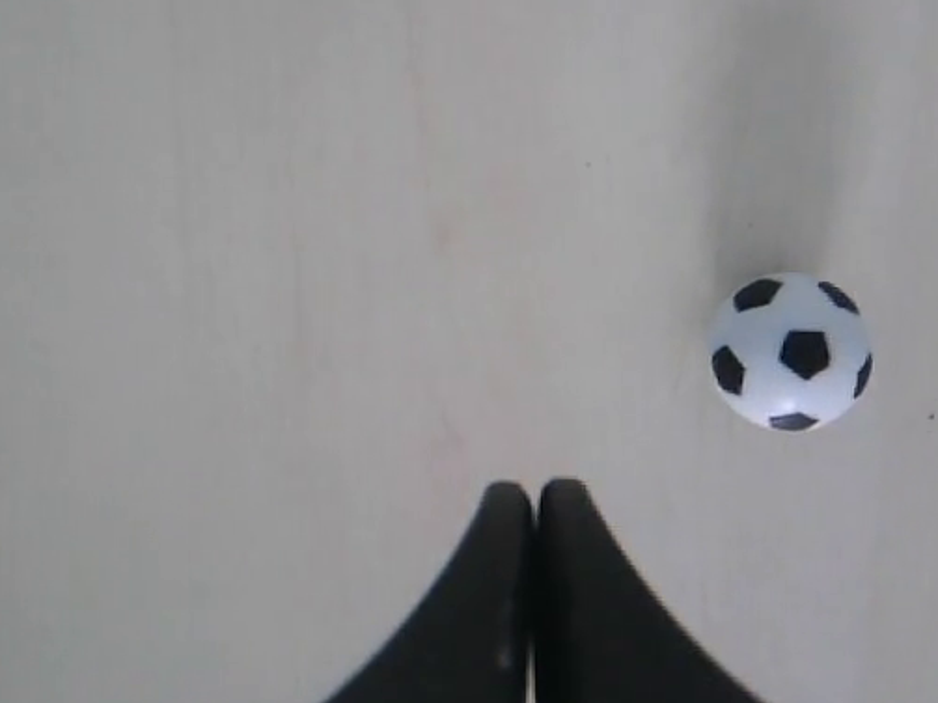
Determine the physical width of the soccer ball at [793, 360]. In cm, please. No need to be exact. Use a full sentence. A gripper closing on the soccer ball at [793, 360] needs an opening of about 3 centimetres.
